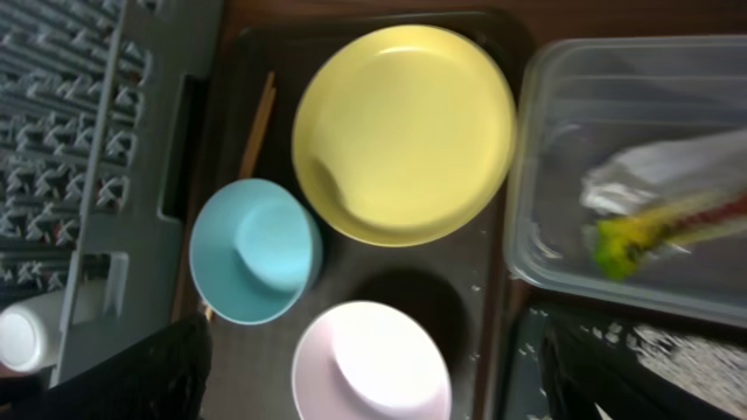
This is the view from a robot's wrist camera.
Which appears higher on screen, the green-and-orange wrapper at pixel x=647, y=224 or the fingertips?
the green-and-orange wrapper at pixel x=647, y=224
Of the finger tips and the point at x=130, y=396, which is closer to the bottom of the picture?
the point at x=130, y=396
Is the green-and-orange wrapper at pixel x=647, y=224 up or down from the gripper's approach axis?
down
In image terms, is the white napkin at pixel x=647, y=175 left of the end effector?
nope
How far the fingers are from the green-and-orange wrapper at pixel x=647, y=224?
about 8.7in
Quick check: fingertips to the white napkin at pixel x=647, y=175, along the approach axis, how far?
about 6.3in
